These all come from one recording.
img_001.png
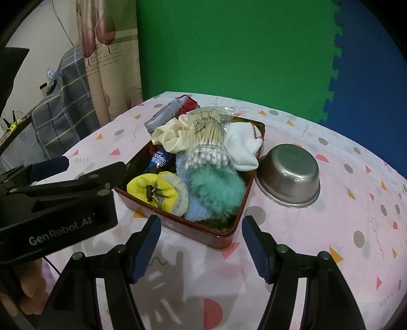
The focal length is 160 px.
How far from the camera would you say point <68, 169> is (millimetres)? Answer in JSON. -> {"answer_mm": 296}
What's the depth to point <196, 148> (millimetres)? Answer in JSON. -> {"answer_mm": 172}
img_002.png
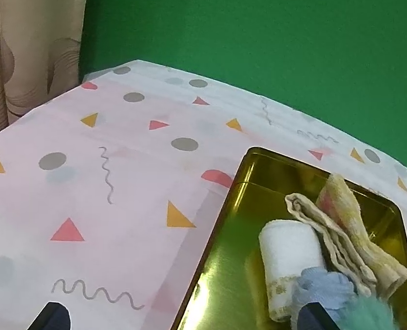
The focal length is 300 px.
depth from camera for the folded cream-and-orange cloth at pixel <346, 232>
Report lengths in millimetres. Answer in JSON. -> {"answer_mm": 213}
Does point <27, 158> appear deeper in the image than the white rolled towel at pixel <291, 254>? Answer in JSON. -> {"answer": true}
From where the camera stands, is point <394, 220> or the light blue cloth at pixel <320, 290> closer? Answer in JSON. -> {"answer": "light blue cloth at pixel <320, 290>"}
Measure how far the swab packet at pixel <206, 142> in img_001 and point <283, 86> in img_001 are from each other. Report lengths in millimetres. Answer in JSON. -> {"answer_mm": 394}
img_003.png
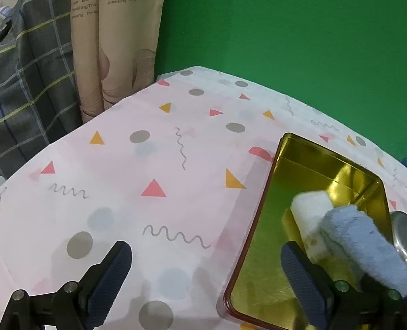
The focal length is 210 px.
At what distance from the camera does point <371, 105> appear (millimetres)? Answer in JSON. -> {"answer_mm": 348}
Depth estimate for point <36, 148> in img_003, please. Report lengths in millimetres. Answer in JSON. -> {"answer_mm": 499}
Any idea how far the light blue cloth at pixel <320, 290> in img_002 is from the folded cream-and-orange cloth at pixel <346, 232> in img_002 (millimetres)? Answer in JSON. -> {"answer_mm": 64}
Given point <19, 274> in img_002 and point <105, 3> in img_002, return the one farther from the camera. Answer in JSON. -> {"answer": "point <105, 3> in img_002"}
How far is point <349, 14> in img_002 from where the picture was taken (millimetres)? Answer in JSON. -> {"answer_mm": 389}
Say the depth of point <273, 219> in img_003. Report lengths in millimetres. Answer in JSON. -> {"answer_mm": 224}
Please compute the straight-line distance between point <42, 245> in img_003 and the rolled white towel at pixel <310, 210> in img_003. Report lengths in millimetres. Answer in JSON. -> {"answer_mm": 302}
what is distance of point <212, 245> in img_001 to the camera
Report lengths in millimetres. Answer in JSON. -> {"answer_mm": 168}
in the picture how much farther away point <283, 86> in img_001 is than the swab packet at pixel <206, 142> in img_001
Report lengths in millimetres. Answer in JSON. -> {"answer_mm": 197}
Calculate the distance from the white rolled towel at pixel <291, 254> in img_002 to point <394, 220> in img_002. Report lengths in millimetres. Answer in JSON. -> {"answer_mm": 138}
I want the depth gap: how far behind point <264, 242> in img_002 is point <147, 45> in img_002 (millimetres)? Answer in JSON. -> {"answer_mm": 332}
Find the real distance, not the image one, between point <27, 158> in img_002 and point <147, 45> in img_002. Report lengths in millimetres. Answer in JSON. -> {"answer_mm": 363}
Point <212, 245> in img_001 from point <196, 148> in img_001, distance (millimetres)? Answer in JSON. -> {"answer_mm": 112}
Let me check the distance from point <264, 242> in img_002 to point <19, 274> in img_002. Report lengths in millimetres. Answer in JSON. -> {"answer_mm": 198}
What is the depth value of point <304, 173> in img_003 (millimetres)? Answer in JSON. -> {"answer_mm": 280}
